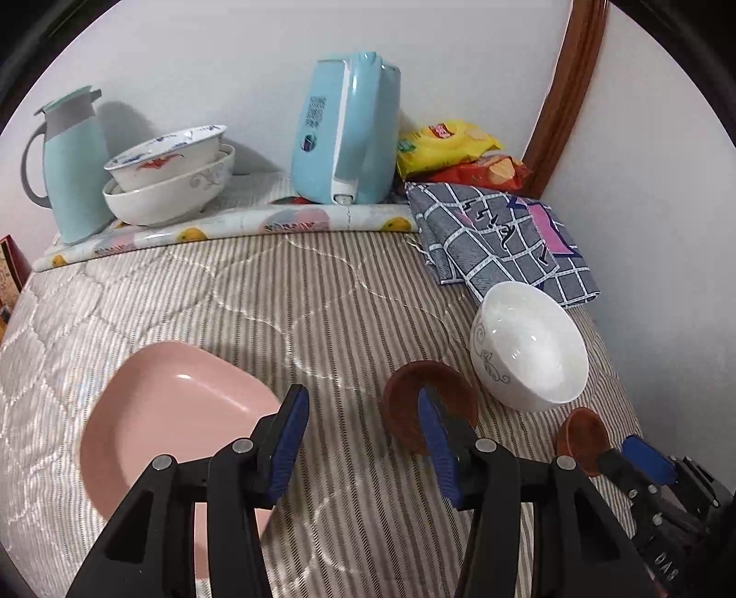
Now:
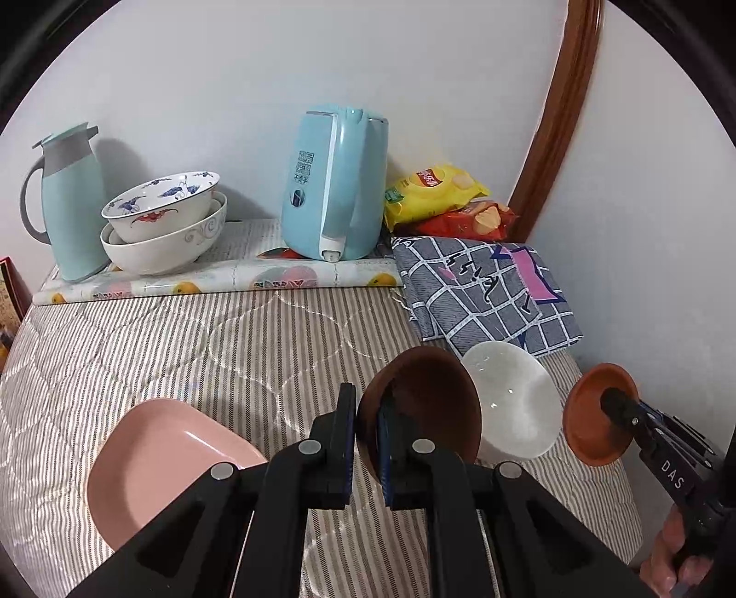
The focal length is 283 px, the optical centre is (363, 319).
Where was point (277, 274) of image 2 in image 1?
[287, 216]
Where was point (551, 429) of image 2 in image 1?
[578, 376]
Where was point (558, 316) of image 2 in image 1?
[575, 271]
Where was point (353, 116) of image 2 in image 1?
[366, 59]
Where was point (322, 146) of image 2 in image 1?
[334, 91]
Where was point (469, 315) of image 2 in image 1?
[489, 256]
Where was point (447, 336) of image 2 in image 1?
[467, 277]
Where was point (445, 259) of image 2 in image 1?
[461, 204]
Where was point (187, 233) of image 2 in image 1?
[193, 178]
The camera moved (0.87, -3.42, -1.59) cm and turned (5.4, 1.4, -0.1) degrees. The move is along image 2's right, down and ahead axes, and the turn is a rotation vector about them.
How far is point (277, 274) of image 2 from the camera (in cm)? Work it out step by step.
Same point in image 1: (287, 216)
Lens distortion: too large to triangulate
Estimated depth ≈ 31.9 cm
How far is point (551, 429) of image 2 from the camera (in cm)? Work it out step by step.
Same point in image 1: (578, 376)
Lens distortion: too large to triangulate
Estimated depth ≈ 20.7 cm
